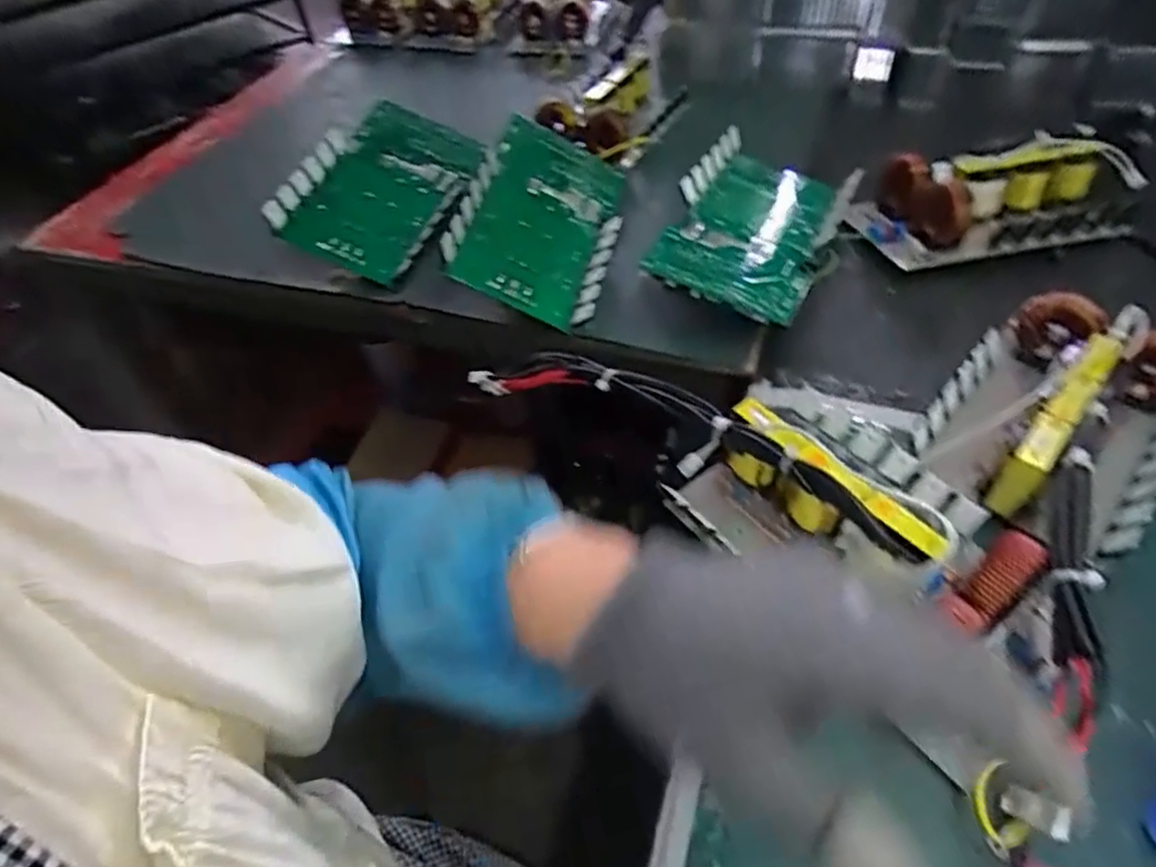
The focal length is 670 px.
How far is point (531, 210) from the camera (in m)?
0.59
